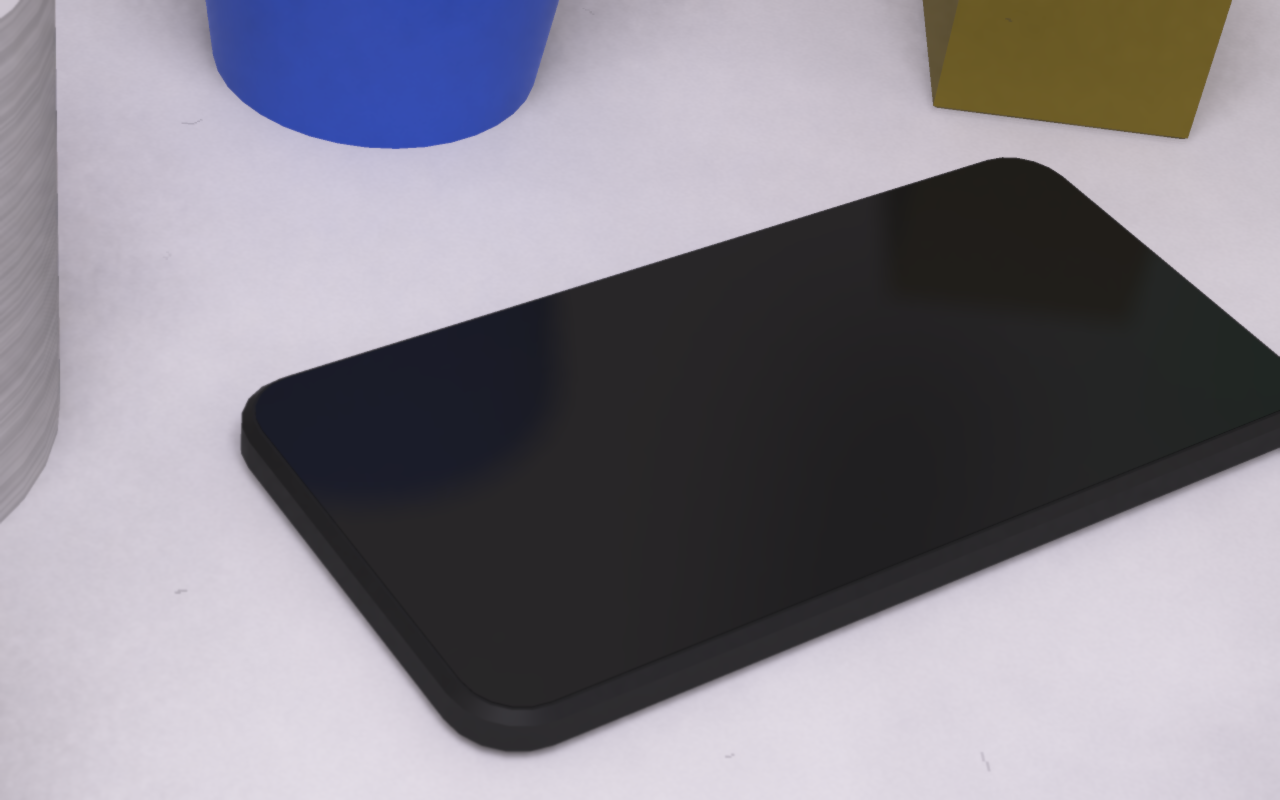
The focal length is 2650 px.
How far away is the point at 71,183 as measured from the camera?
0.438m

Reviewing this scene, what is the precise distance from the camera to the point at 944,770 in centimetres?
36.3

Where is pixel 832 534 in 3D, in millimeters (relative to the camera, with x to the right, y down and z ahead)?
(28, 20, 385)

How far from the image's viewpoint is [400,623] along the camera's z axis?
361mm

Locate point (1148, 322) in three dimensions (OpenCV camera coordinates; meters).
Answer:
(0.084, -0.013, 0.435)

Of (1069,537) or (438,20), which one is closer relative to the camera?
(1069,537)

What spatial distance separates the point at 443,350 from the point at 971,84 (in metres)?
0.132

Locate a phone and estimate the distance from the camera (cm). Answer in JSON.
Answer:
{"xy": [753, 443], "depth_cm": 39.8}

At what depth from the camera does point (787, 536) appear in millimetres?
383

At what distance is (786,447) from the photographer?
0.398m

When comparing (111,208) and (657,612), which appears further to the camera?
(111,208)

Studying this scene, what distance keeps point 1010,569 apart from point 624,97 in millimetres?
130

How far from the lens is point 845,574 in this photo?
379mm

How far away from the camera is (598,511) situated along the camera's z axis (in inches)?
15.04

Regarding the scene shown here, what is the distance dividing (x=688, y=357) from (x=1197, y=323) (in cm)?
8.8

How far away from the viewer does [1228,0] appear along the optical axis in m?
0.473

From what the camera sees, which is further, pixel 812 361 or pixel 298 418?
pixel 812 361

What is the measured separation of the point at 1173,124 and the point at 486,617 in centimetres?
19.3
